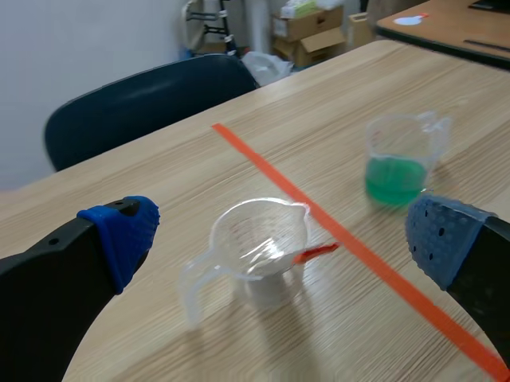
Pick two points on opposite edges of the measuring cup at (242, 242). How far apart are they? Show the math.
Actual span ≈ 11.1 cm
Endpoints: (233, 207), (259, 307)
Span in the image = √((259 - 233)² + (307 - 207)²) = 103 px
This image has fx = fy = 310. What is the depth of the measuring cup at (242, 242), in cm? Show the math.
Depth = focal length · actual span / span in the image = 310 · 11.1 / 103 = 33.4 cm
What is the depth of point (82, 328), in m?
0.082
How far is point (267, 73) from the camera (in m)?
2.327
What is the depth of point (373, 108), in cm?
57.9
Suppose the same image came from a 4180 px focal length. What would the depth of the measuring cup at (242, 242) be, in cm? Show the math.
Depth = focal length · actual span / span in the image = 4180 · 11.1 / 103 = 450.5 cm
